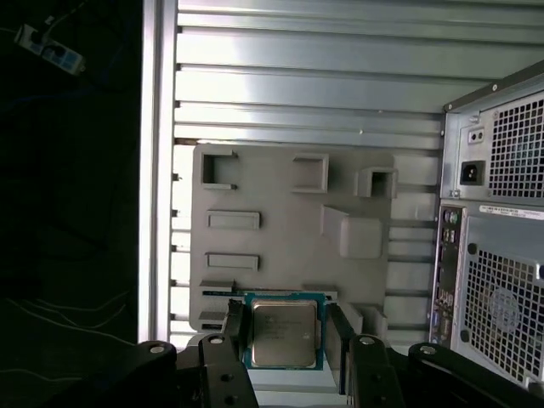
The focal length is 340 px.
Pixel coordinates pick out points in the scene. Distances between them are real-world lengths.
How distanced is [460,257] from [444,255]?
2.9 cm

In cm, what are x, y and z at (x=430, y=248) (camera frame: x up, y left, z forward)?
(-4.3, -18.0, 37.7)

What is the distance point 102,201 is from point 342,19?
1.105 m

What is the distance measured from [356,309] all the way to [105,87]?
3.878ft

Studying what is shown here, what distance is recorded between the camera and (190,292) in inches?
14.84

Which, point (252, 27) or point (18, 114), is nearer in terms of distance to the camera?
point (252, 27)

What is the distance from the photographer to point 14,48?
116.0 centimetres

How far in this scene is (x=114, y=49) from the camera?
3.824 feet

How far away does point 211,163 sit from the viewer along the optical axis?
1.167 feet

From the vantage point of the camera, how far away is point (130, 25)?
1.162 metres

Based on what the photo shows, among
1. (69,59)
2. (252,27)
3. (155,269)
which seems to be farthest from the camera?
(69,59)

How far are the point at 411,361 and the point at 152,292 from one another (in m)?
0.333

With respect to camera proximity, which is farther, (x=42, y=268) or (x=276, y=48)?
(x=42, y=268)

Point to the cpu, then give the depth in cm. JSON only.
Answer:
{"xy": [282, 334], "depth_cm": 15.4}

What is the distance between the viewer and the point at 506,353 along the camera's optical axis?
25.7cm

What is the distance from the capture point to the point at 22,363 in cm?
126.6

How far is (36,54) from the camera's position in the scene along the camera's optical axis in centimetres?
116.4

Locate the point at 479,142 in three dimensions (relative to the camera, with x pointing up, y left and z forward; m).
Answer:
(0.065, -0.201, 0.320)
